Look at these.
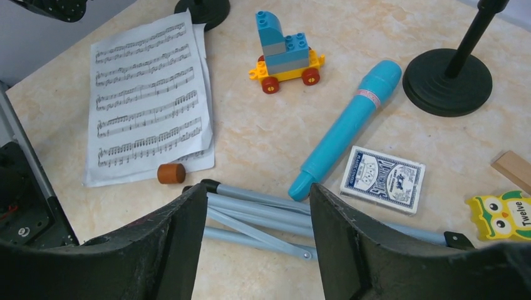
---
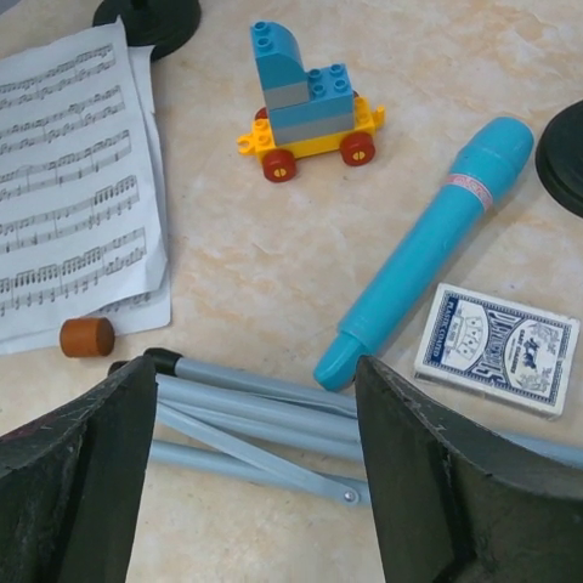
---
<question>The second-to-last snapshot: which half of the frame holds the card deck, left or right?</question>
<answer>right</answer>
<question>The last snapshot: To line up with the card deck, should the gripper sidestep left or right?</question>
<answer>right</answer>
